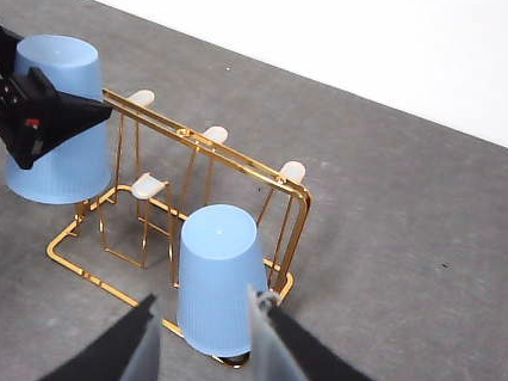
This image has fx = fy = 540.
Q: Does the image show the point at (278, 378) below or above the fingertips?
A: below
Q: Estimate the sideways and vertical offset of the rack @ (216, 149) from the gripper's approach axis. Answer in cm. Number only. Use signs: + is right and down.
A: [0.2, 4.2]
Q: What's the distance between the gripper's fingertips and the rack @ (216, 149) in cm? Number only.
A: 29.6
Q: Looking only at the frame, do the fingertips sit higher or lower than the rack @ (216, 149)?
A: lower
